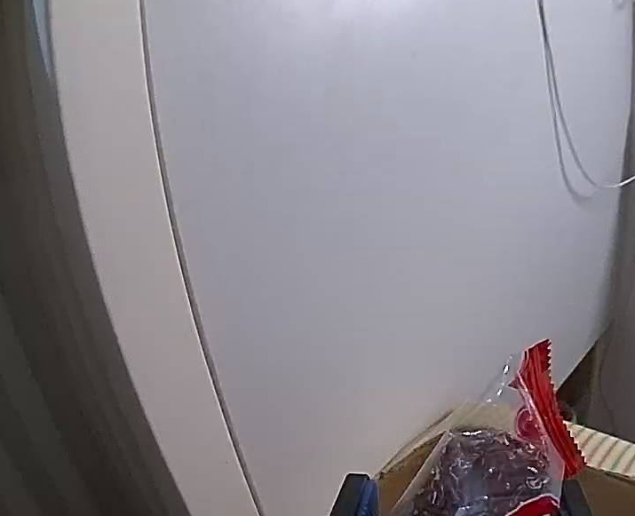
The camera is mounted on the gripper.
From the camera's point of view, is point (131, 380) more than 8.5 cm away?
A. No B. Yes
B.
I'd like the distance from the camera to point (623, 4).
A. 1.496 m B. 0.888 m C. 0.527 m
C.
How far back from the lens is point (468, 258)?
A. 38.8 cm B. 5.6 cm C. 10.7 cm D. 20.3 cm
A.
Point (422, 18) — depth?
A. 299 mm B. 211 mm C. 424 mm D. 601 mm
A.
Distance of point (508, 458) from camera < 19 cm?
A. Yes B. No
A.
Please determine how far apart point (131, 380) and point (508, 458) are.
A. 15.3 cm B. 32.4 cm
A.
